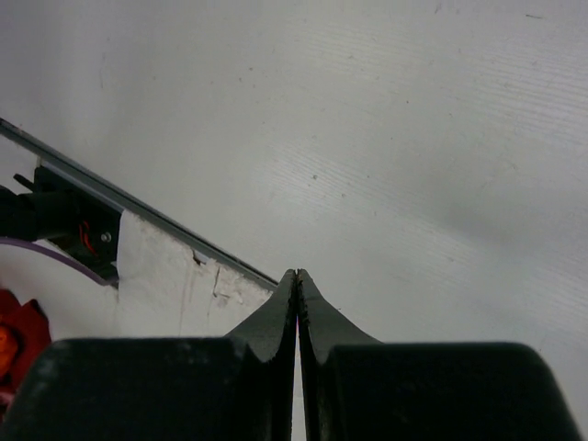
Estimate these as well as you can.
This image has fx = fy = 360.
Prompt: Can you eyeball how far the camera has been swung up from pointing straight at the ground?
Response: 31°

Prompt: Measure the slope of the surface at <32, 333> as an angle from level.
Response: 12°

